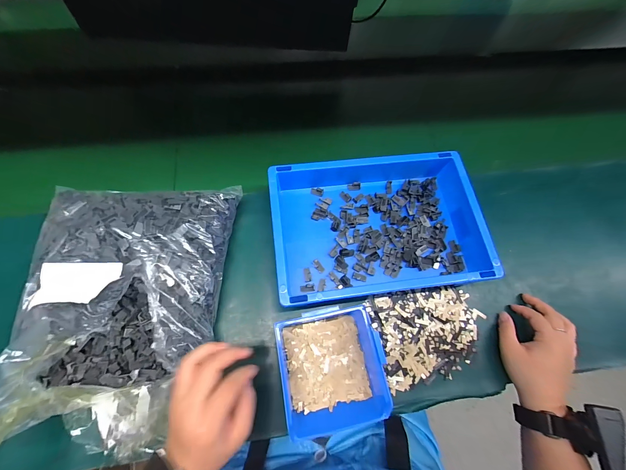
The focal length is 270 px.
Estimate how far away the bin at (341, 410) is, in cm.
34.5
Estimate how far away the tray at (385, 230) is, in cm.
41.0
